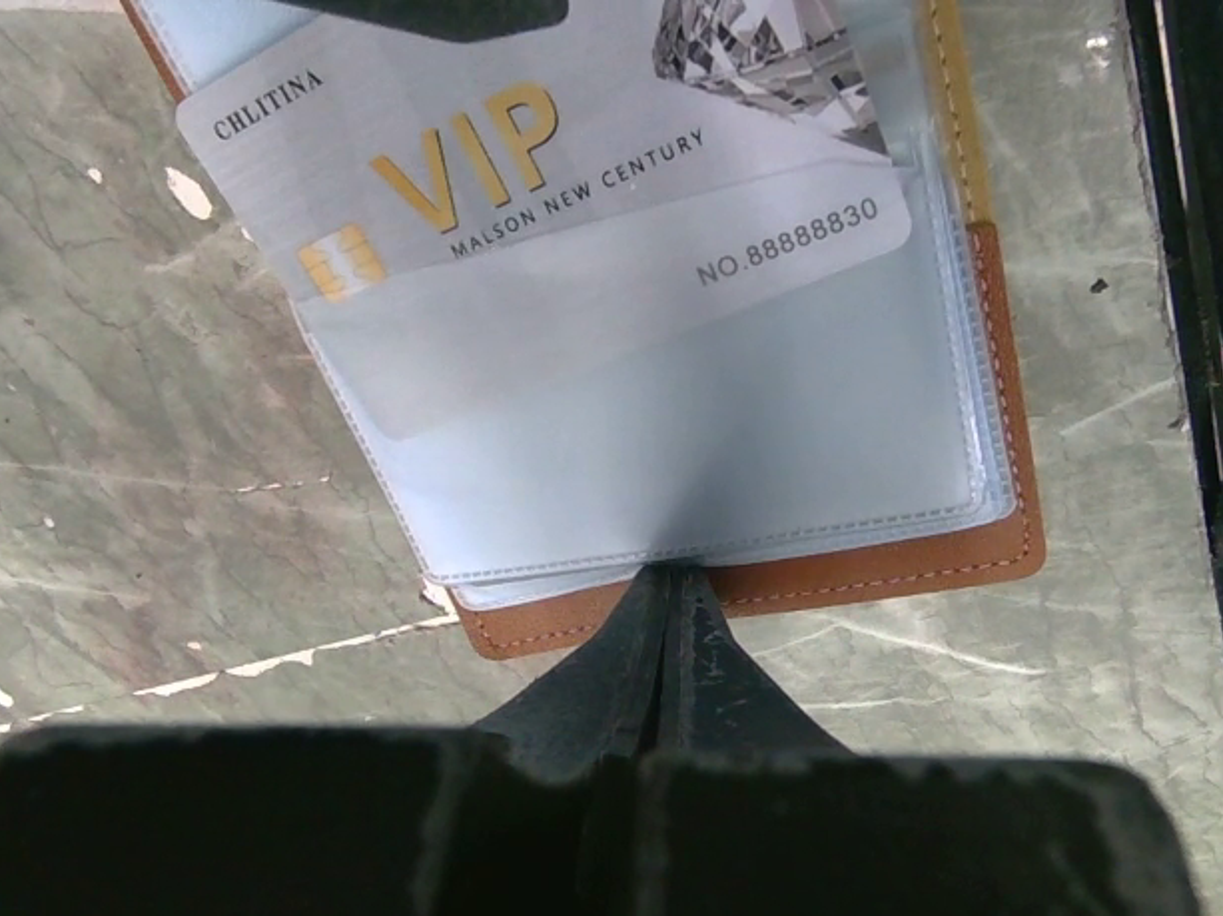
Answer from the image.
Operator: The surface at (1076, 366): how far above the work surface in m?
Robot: It's 0.000 m up.
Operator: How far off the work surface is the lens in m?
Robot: The camera is at 0.124 m.
